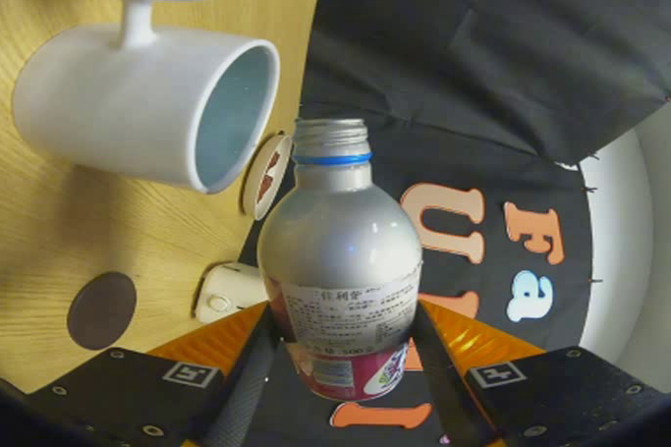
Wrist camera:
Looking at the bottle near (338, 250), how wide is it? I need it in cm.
5.9 cm
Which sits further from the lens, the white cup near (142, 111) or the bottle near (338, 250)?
the bottle
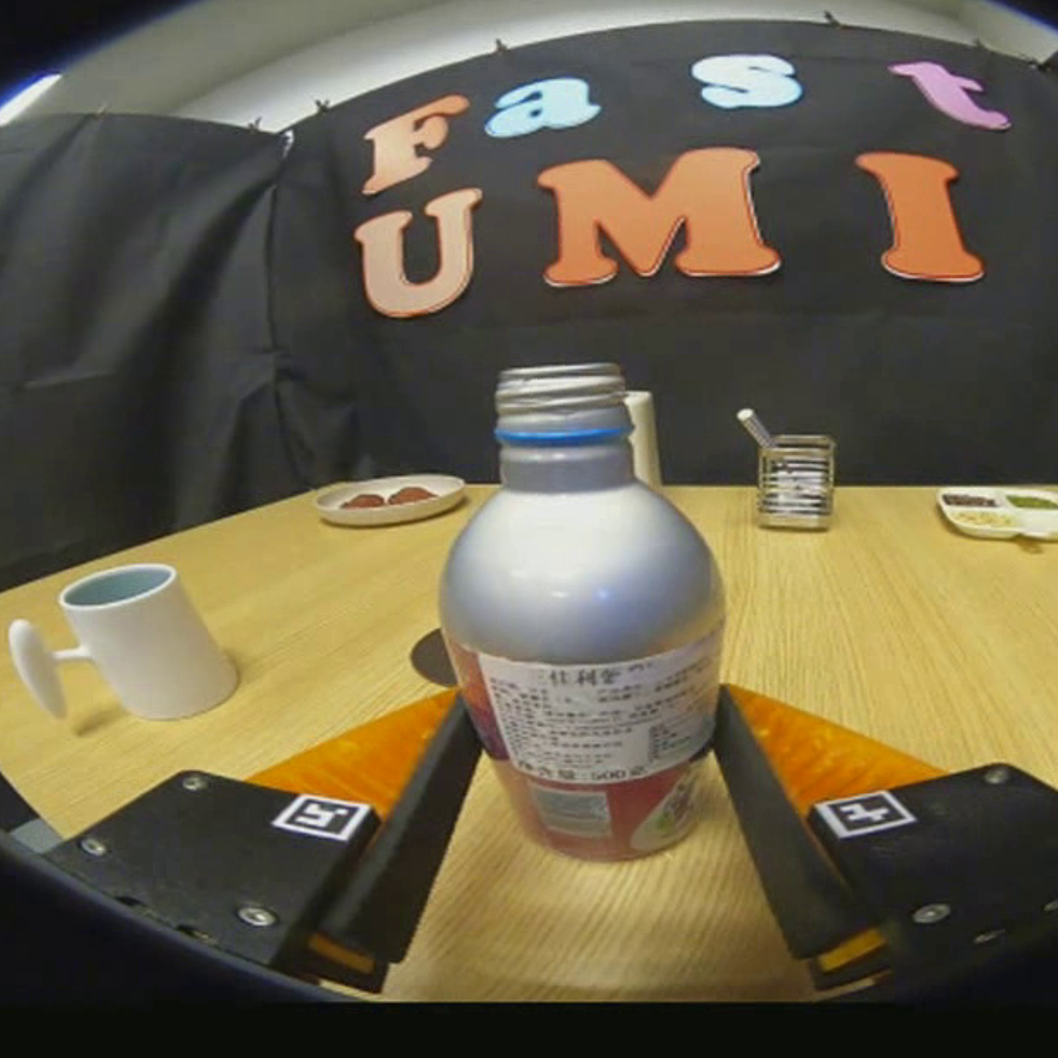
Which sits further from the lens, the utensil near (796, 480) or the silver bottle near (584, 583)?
the utensil
